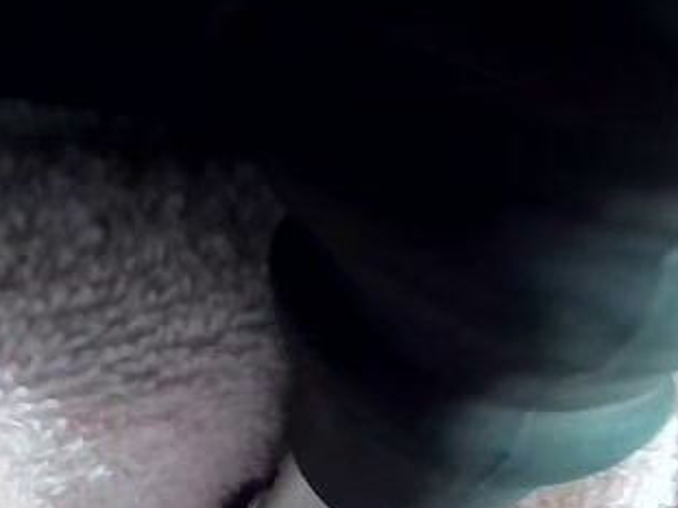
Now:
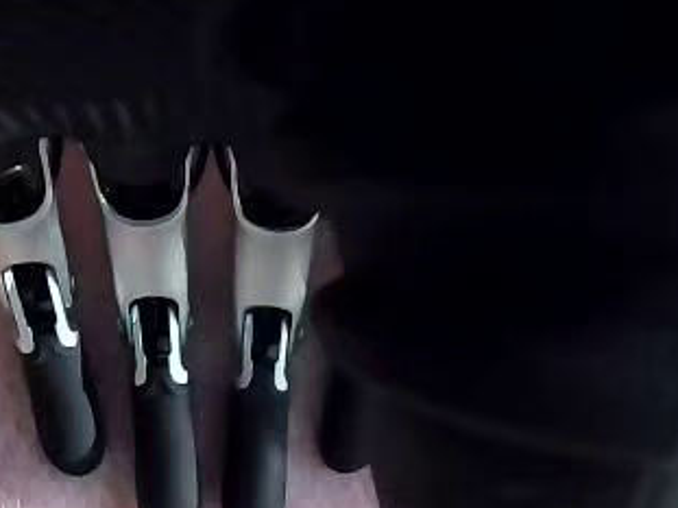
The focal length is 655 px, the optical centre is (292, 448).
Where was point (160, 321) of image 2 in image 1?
moved
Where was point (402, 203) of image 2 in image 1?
on the gripper
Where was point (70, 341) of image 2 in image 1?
moved
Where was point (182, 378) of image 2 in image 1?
moved
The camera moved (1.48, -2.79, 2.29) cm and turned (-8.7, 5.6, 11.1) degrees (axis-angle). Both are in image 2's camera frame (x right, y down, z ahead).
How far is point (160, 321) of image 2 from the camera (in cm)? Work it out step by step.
In image 1: it moved, so can't triangulate
Depth by eye ≈ 10.8 cm
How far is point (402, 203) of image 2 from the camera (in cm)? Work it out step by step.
In image 1: it moves with the camera, so can't triangulate
Depth by eye ≈ 4.9 cm
